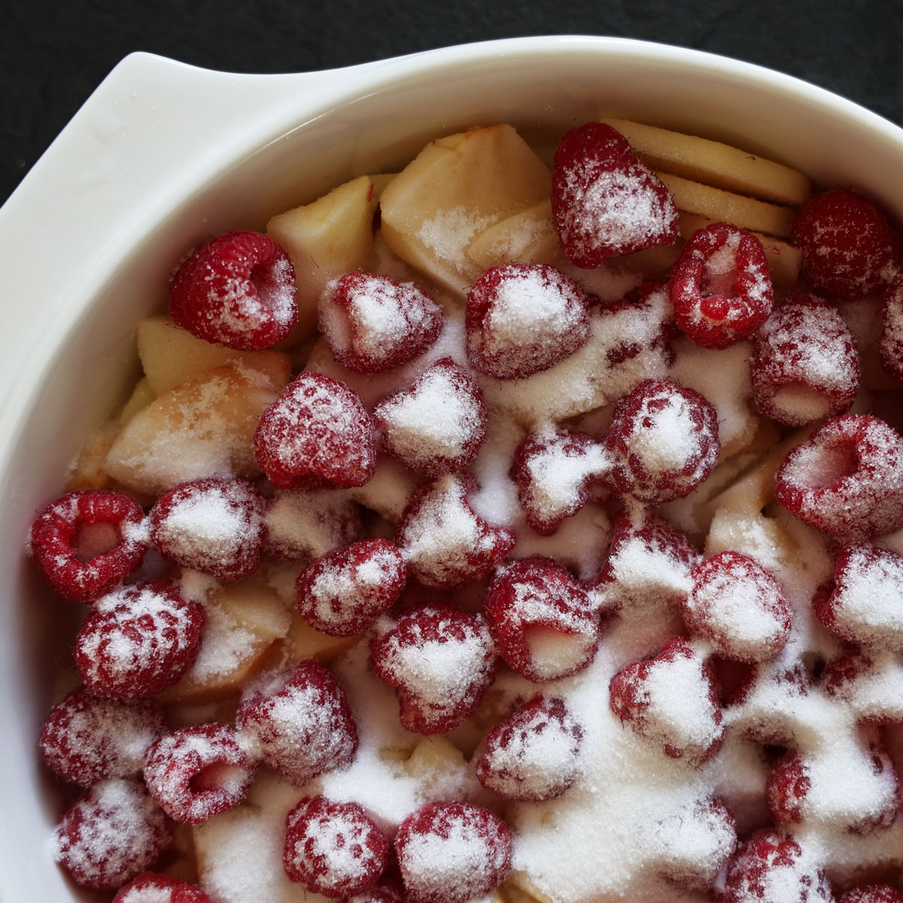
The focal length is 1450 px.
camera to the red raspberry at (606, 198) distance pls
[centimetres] 22.1
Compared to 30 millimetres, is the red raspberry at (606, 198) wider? Nope.
